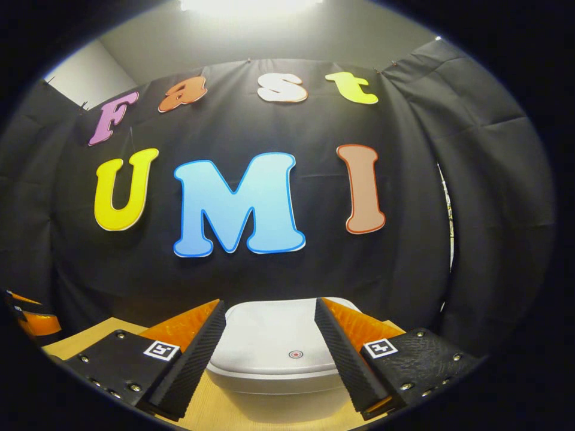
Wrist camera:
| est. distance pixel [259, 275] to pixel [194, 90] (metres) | 0.79 |
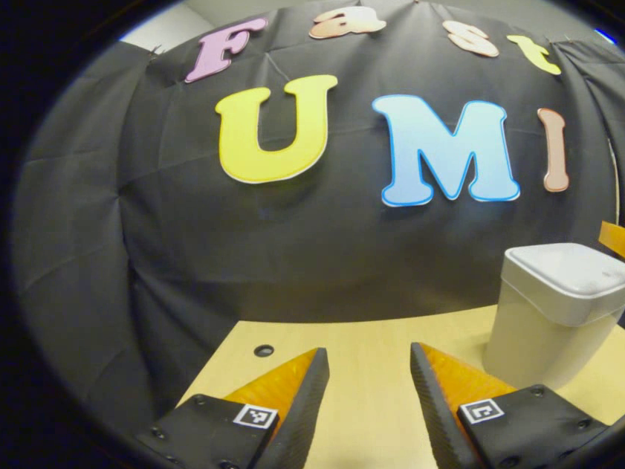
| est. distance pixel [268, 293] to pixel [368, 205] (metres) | 0.37 |
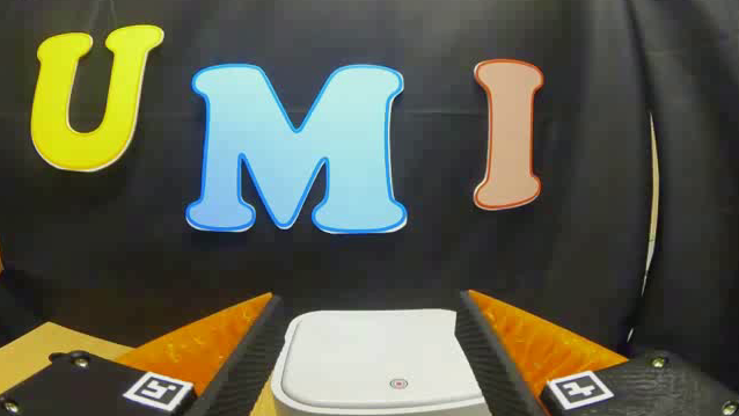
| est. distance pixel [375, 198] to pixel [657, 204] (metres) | 0.58 |
